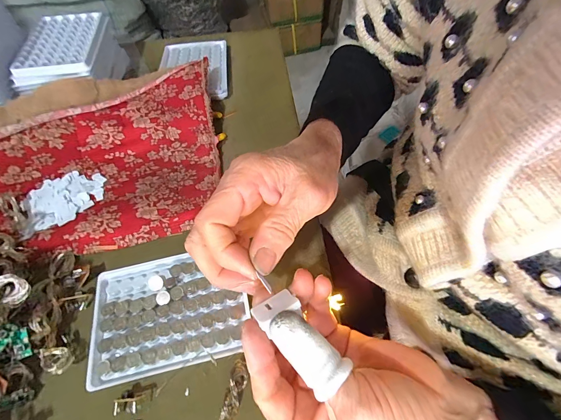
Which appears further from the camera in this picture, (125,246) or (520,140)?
(125,246)

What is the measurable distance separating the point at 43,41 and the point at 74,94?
10.6 centimetres

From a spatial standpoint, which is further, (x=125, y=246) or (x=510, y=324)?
(x=125, y=246)

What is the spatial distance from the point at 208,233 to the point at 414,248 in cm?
15.1

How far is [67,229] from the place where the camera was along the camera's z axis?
11.41 inches

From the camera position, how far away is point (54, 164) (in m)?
0.329

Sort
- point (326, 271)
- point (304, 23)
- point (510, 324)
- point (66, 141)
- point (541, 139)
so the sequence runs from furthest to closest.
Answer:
1. point (304, 23)
2. point (66, 141)
3. point (326, 271)
4. point (510, 324)
5. point (541, 139)

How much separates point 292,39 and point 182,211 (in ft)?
5.446

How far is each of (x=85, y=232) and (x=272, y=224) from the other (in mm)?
214

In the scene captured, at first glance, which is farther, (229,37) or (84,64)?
(229,37)

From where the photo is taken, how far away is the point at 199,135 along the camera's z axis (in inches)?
13.46

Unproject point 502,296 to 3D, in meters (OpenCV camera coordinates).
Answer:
(0.145, 0.056, 0.196)

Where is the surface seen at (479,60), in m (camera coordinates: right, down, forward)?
(0.113, -0.085, 0.168)

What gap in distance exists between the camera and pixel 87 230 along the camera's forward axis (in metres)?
0.288

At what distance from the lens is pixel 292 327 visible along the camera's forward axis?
0.539 ft

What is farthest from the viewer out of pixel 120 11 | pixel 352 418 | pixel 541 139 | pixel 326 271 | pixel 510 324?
pixel 120 11

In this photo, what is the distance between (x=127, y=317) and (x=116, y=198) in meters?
0.129

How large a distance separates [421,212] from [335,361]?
0.126 metres

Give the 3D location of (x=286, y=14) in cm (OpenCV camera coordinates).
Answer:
(3.1, -102.5, 152.3)

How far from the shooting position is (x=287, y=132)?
372 millimetres

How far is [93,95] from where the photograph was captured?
35.3 centimetres

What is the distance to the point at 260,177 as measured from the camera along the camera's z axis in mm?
174

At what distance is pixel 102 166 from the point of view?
1.101 feet
